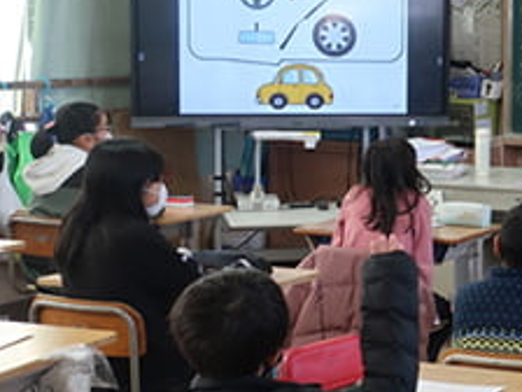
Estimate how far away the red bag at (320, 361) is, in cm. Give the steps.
Edge pixels: (277, 375), (362, 358)
Physical size ≈ 18.2 cm
Size in the image = √((362 - 277)² + (375 - 358)²) = 87 px
Focal length ≈ 1560 px
Distance from the camera = focal length × physical size / size in the image = 1560 × 18.2 / 87 = 326.3 cm
